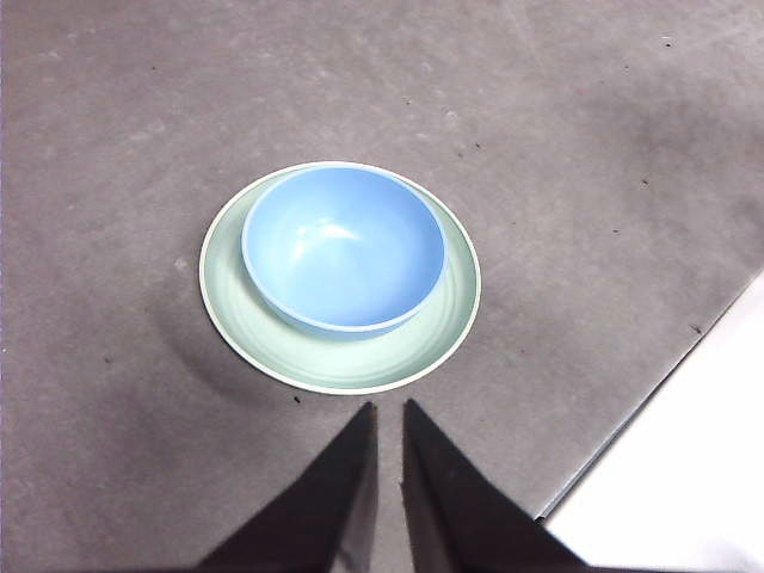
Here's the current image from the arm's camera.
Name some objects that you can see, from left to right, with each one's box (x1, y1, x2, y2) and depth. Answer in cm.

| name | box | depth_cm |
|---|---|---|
| light green plate | [199, 161, 481, 395] | 37.4 |
| blue bowl | [241, 165, 446, 339] | 41.3 |

